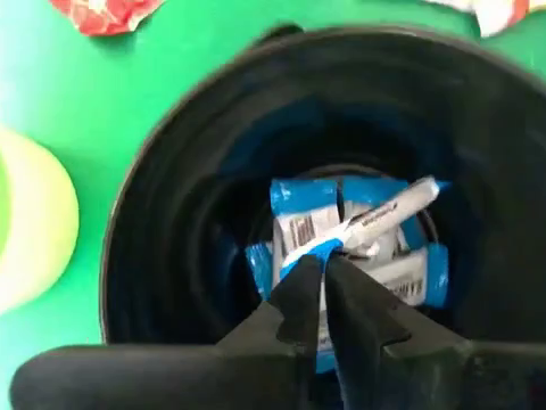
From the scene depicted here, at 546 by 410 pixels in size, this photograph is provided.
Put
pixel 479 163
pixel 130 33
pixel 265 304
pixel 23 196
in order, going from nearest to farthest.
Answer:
1. pixel 265 304
2. pixel 479 163
3. pixel 23 196
4. pixel 130 33

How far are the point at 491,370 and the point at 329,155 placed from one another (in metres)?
0.148

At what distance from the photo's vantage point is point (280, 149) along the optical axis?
0.161 metres

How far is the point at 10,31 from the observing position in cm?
24.8

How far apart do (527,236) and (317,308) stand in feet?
0.319

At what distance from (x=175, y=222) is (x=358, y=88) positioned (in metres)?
0.079

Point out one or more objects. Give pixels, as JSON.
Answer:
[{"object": "blue-and-white candy packet", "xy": [311, 244]}]

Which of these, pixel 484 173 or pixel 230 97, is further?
pixel 484 173

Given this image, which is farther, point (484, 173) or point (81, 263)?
point (81, 263)

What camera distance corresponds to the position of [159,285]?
0.128m

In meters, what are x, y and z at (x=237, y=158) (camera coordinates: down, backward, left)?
(-0.018, -0.146, 0.014)

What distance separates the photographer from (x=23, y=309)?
0.232m

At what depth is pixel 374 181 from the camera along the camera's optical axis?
179 mm

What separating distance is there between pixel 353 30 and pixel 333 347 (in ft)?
0.277

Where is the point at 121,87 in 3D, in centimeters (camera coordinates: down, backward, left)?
(-7.3, -23.4, 9.4)

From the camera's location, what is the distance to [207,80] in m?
0.104

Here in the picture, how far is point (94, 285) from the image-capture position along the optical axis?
227mm

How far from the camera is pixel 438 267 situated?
16.0 centimetres
